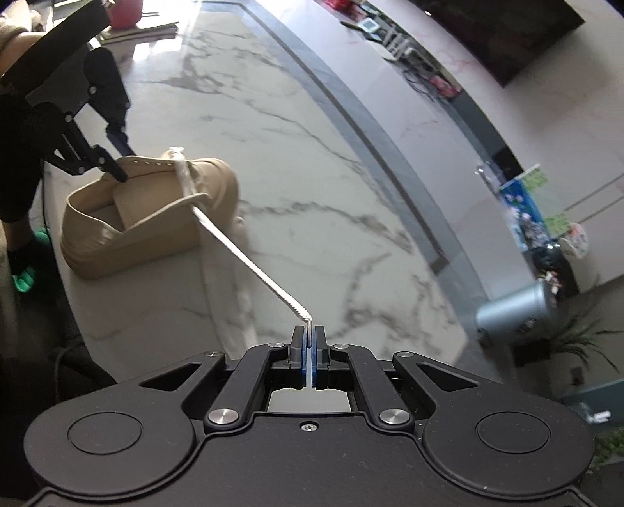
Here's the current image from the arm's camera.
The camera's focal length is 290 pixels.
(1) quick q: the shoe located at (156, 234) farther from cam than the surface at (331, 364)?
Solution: Yes.
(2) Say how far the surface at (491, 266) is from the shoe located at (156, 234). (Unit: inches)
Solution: 58.6 inches.
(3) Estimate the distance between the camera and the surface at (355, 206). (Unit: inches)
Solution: 20.6 inches.
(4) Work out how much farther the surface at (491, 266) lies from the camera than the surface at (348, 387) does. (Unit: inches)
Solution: 47.0 inches.
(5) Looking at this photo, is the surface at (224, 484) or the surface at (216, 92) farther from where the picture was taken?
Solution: The surface at (216, 92).
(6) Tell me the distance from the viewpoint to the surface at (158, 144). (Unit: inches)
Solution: 15.0 inches.
